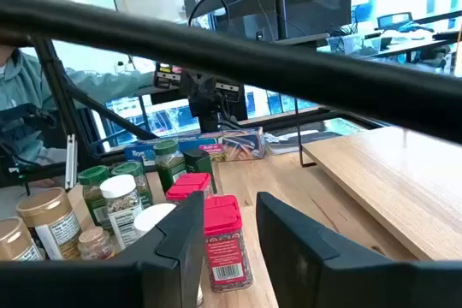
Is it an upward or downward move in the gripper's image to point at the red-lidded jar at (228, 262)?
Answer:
down
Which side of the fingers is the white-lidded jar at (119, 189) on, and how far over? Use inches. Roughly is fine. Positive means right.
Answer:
-5
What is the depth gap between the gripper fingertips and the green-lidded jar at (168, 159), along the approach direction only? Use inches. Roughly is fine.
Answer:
13
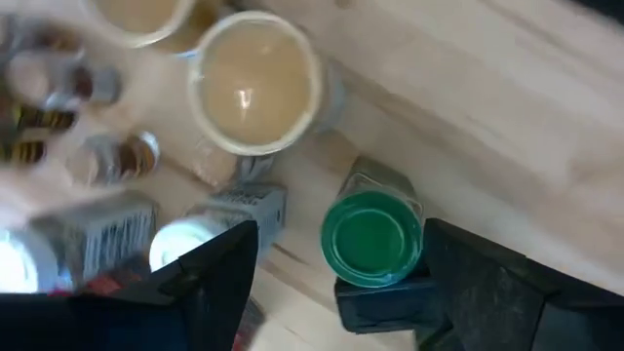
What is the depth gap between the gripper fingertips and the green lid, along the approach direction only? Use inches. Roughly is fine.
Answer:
1
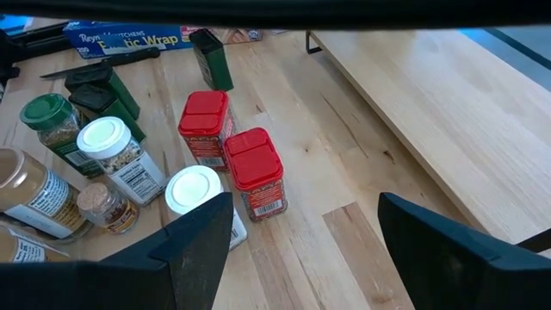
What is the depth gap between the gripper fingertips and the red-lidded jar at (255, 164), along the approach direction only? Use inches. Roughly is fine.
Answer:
6
